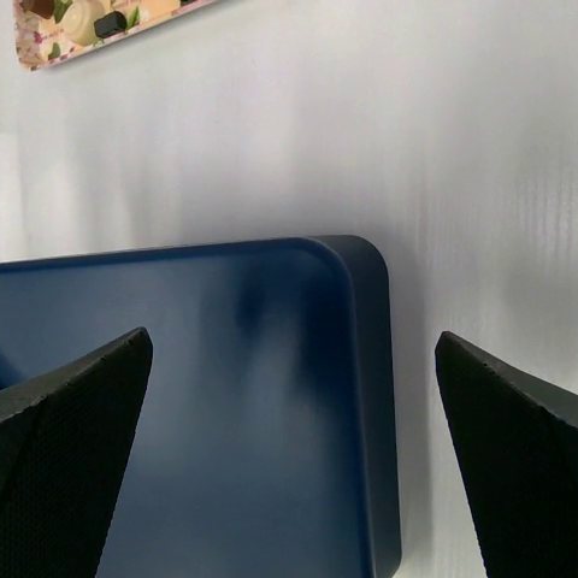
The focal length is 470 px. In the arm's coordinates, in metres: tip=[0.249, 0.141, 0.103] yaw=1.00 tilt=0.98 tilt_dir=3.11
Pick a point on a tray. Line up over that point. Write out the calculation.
Tray: at (42, 47)
Where the gripper would land: (337, 333)
Offset right in the image ≈ -0.316 m
Offset up in the image ≈ 0.192 m
Image right, in the arm's axes = (cos(yaw), sin(yaw)) = (cos(1.00), sin(1.00)) = (0.540, 0.841)
Image up, in the arm's axes = (-sin(yaw), cos(yaw)) = (-0.841, 0.540)
Move = offset right × image right + offset up × image up = -0.316 × (0.540, 0.841) + 0.192 × (-0.841, 0.540) = (-0.332, -0.162) m
Target = tip + move = (0.249, 0.141) + (-0.332, -0.162) = (-0.083, -0.021) m
Length of the move = √((-0.332)² + (-0.162)²) = 0.369 m
Already lined up (within 0.02 m)? 0.369 ≥ 0.02, so no
